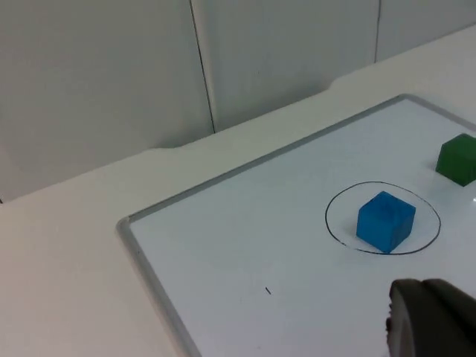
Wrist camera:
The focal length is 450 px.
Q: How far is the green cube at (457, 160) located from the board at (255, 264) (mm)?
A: My estimate is 322 millimetres.
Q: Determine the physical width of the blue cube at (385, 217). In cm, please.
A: Somewhere near 7.4 centimetres.
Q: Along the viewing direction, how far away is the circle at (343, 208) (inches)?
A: Approximately 25.6 inches.
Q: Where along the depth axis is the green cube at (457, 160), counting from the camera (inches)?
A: It's roughly 25.5 inches from the lens.
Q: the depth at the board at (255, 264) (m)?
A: About 0.588 metres from the camera.
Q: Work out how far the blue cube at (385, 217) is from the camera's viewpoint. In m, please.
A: 0.555 metres.
